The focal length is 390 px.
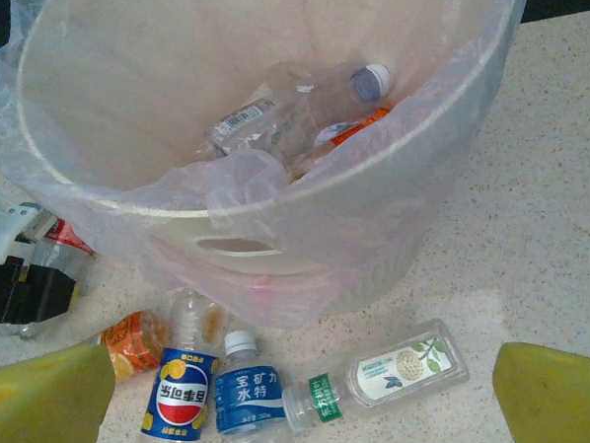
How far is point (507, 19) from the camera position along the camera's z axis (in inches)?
5.92

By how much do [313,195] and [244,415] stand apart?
27.5 centimetres

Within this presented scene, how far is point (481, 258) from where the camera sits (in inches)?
15.93

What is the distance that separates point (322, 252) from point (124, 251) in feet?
0.30

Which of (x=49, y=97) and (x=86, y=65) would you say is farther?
(x=86, y=65)

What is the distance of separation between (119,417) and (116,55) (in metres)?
0.37

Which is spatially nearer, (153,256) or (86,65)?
(153,256)

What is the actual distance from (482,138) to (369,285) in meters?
0.26

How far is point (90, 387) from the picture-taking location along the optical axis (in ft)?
0.28

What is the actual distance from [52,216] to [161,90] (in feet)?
0.77

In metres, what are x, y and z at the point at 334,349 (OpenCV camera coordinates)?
(0.041, 0.133, 0.400)

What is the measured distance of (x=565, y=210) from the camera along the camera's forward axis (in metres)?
0.41

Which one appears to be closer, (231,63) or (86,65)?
(86,65)

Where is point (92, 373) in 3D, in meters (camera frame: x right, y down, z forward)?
(-0.045, 0.034, 0.085)

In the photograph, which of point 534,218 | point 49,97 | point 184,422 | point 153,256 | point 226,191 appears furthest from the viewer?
point 534,218

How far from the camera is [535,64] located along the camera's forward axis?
48.7cm

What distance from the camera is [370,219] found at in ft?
0.49

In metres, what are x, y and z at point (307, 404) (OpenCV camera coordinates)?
(0.011, 0.162, 0.342)

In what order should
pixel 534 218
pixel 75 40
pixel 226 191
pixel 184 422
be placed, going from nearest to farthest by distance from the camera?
pixel 226 191 → pixel 75 40 → pixel 184 422 → pixel 534 218

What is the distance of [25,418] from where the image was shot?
6.5cm

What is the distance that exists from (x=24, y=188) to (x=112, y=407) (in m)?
0.35

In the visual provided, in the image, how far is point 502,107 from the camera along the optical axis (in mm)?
472

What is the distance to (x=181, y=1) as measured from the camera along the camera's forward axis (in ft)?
0.99
